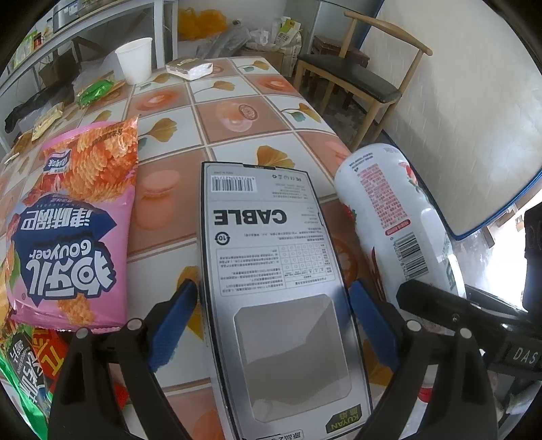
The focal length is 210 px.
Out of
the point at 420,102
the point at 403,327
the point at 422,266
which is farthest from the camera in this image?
the point at 420,102

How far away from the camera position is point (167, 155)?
0.17 m

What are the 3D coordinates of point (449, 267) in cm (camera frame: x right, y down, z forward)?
(10.4, 2.4, 8.7)

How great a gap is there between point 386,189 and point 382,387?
0.467 feet

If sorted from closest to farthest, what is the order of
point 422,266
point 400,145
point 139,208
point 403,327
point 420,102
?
1. point 403,327
2. point 422,266
3. point 139,208
4. point 420,102
5. point 400,145

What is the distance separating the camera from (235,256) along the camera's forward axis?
0.11 meters

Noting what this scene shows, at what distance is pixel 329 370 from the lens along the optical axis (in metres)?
0.09

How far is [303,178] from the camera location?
151 mm

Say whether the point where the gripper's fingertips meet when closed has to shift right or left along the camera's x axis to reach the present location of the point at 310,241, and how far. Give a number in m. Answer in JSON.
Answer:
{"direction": "right", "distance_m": 0.023}

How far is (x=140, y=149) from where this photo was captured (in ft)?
0.57

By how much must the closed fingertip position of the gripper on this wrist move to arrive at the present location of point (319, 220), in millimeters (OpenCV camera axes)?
(32, -39, 5)

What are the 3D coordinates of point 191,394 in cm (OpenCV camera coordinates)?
(-4.8, 10.1, 8.8)

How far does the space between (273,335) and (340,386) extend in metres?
0.05

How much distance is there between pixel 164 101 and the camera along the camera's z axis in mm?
227

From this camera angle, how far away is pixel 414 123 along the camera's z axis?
0.89m

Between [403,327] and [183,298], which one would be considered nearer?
[403,327]

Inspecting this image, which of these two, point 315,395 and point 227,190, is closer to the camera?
point 315,395

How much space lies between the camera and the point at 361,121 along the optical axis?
45.03 inches

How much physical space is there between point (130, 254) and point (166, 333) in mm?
83

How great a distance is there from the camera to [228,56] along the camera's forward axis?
0.89 metres

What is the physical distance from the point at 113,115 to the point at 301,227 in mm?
305

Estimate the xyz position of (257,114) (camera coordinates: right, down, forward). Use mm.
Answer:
(-17, -136, 225)

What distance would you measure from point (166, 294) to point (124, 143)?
0.467ft

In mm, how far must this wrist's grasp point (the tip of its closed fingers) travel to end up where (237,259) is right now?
36

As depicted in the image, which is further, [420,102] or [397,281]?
[420,102]

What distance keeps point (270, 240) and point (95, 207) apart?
0.14 metres

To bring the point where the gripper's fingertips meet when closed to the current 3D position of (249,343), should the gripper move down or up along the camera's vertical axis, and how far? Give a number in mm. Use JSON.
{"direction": "down", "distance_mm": 20}
